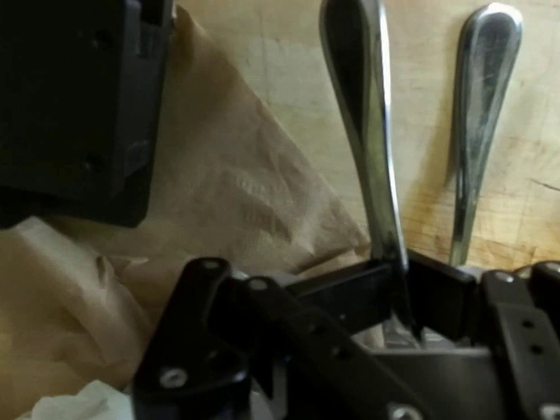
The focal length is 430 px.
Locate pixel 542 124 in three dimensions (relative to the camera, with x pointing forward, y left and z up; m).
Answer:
(0.175, -0.110, 0.036)

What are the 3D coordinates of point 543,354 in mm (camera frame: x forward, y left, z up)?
(84, -53, -29)

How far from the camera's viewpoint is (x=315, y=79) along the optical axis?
0.166 metres

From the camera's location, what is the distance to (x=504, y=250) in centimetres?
19.4

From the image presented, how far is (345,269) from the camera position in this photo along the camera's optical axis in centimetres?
13.8

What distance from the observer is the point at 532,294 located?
119 mm

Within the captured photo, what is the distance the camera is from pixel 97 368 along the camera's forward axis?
7.07 inches

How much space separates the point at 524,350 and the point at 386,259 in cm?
6.5

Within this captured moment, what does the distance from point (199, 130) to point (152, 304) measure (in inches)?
3.10

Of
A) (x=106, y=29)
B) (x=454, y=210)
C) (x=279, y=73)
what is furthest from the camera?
(x=454, y=210)

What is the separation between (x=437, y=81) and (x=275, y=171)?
0.241 ft

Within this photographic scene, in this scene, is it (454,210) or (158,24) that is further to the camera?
(454,210)

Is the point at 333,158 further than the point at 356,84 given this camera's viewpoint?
Yes

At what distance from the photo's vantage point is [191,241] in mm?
181

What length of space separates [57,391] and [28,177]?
0.371ft

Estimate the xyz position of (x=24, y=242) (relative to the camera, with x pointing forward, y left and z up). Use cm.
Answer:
(16.4, 9.6, -1.2)

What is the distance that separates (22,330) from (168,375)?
0.424 ft

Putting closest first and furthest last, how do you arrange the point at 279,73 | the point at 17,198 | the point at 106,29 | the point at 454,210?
the point at 106,29 < the point at 17,198 < the point at 279,73 < the point at 454,210

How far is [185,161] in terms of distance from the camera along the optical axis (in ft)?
0.564

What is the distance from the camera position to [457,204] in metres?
0.183

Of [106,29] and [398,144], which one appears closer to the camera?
[106,29]

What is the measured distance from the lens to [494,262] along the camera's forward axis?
0.642ft

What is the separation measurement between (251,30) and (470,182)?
0.108 metres
